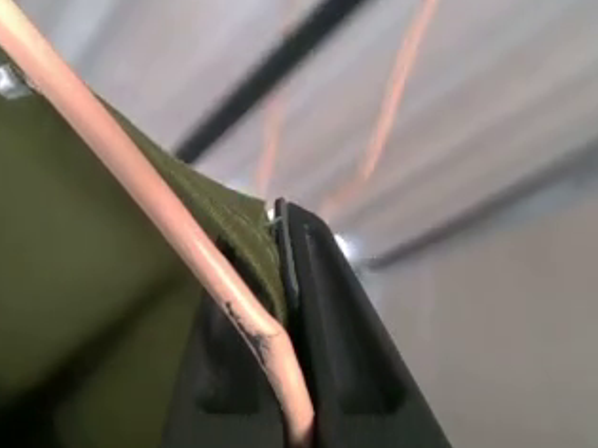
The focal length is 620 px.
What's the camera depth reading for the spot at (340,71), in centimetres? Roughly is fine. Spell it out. one hundred twenty-four centimetres
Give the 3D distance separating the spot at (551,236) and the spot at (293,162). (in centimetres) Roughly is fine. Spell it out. fifty-seven centimetres
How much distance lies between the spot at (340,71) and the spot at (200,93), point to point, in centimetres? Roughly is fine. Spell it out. twenty-nine centimetres
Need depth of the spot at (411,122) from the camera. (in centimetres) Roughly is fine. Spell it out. one hundred thirty-seven centimetres
